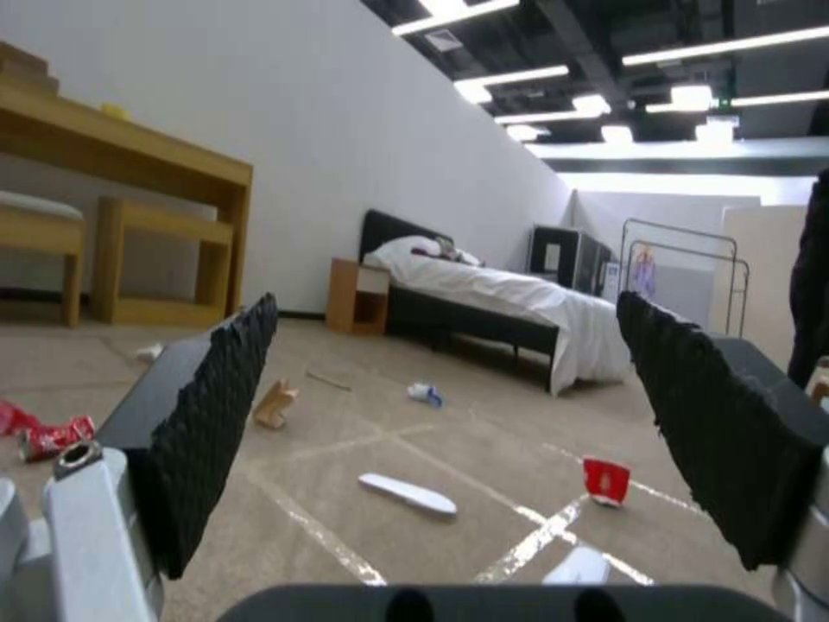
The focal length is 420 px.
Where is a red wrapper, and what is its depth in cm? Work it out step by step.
Pixel: (605, 478)
Endpoints: (585, 477), (627, 488)
Size in pixels = √((627 - 585)² + (488 - 477)²) = 43 px
Actual size ≈ 13.1 cm
Depth = focal length · actual size / size in pixels = 420 · 13.1 / 43 = 128.0 cm
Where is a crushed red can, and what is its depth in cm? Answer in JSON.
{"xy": [44, 441], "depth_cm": 90.1}
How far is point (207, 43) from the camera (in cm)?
265.8
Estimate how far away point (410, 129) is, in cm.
410.3
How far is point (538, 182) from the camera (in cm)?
619.5
